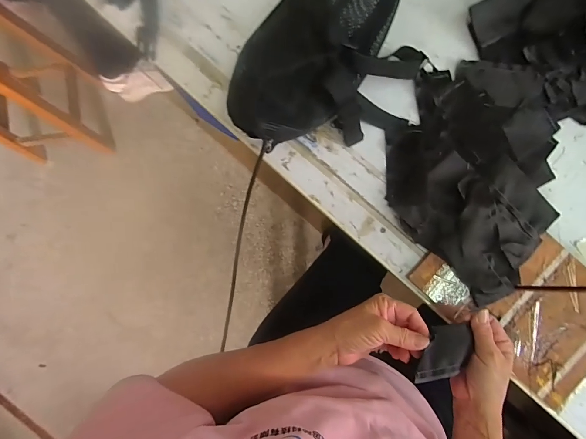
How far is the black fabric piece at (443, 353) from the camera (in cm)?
36.0
